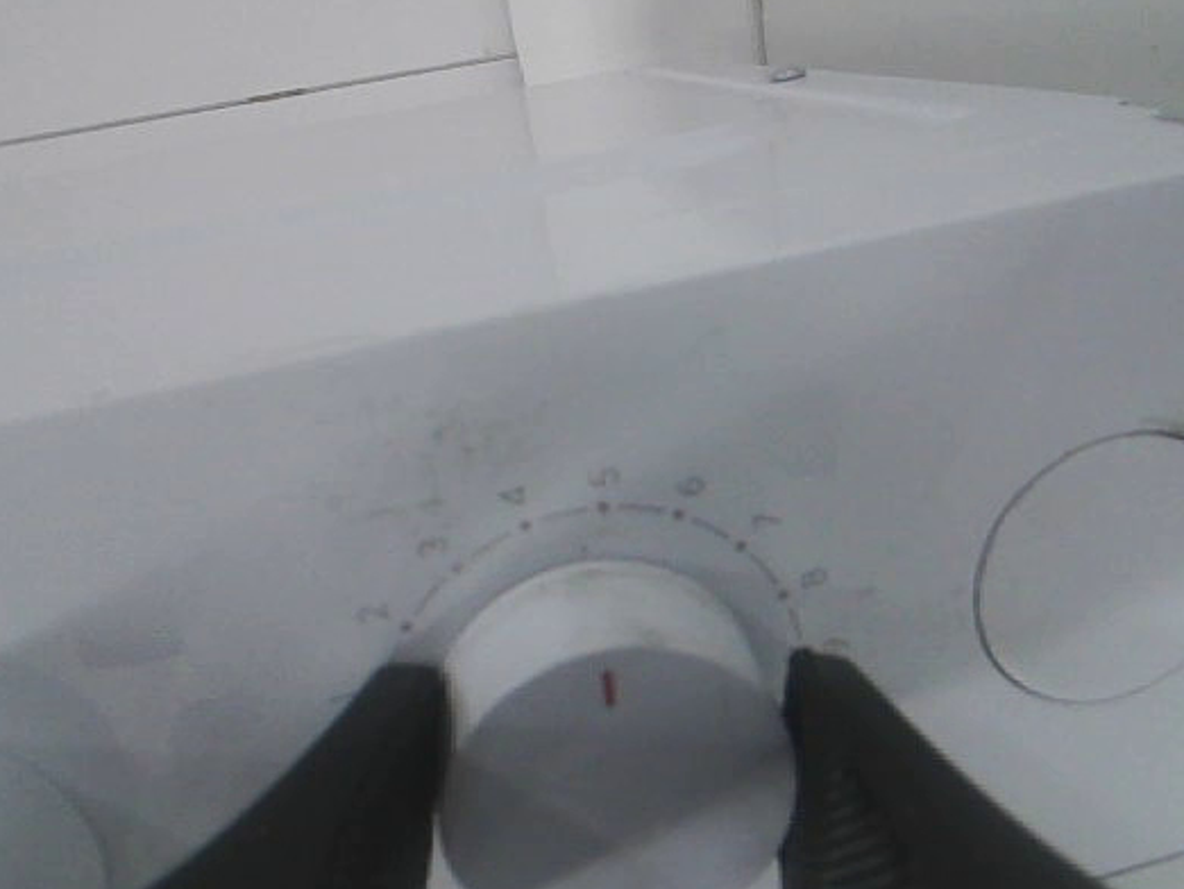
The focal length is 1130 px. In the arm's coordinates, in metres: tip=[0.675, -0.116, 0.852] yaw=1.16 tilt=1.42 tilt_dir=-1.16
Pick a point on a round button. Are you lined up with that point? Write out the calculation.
Round button: pixel (1110, 570)
Where the gripper would land if lowered vertically: (606, 749)
Error right in the picture ≈ -0.008 m (as if seen from straight overhead; perspective puts the point's pixel right of the landing spot)
Error up in the picture ≈ -0.006 m (as if seen from straight overhead; perspective puts the point's pixel above the landing spot)
Picture right, in the arm's axes = (cos(yaw), sin(yaw)) = (cos(1.16), sin(1.16)) = (0.399, 0.917)
Picture up, in the arm's axes = (-sin(yaw), cos(yaw)) = (-0.917, 0.399)
Move = error right · picture right + error up · picture up = -0.008 · (0.399, 0.917) + (-0.006) · (-0.917, 0.399) = (0.002, -0.010) m
Target = tip + move = (0.675, -0.116) + (0.002, -0.010) = (0.677, -0.126) m
Length of the move = √(0.002² + (-0.010)²) = 0.010 m
Lined up (within 0.02 m)? 0.010 < 0.02, so yes
